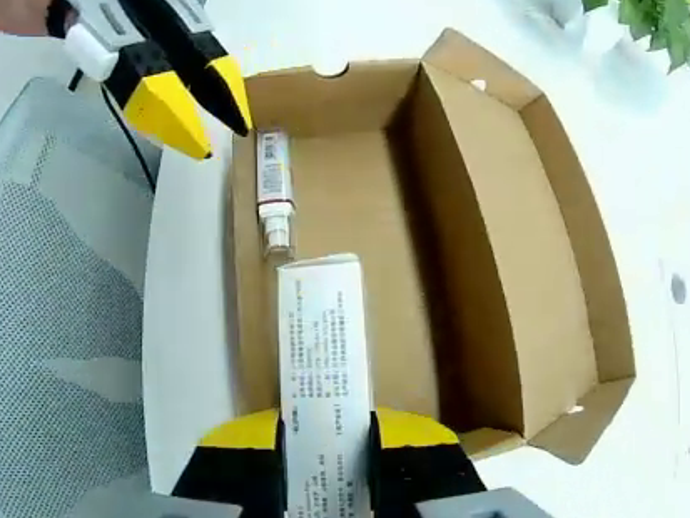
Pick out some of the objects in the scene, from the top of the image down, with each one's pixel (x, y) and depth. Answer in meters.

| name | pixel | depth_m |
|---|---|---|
| white tube bottle | [274, 194] | 0.280 |
| brown cardboard box | [497, 308] | 0.199 |

